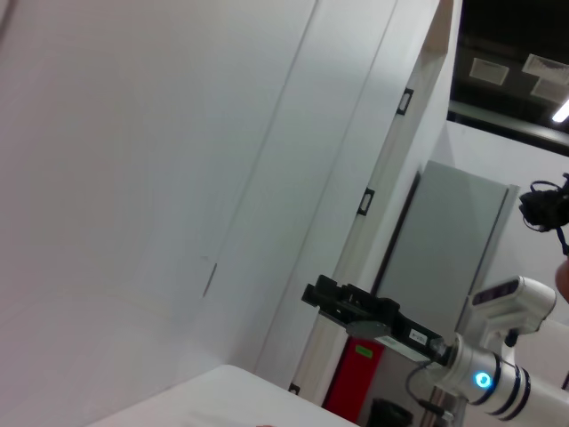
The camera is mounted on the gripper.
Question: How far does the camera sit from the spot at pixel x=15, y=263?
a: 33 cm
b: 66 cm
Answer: a

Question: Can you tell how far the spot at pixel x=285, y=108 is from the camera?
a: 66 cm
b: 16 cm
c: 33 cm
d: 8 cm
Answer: a

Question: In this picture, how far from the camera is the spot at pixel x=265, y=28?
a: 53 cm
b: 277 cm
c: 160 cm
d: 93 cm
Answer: a

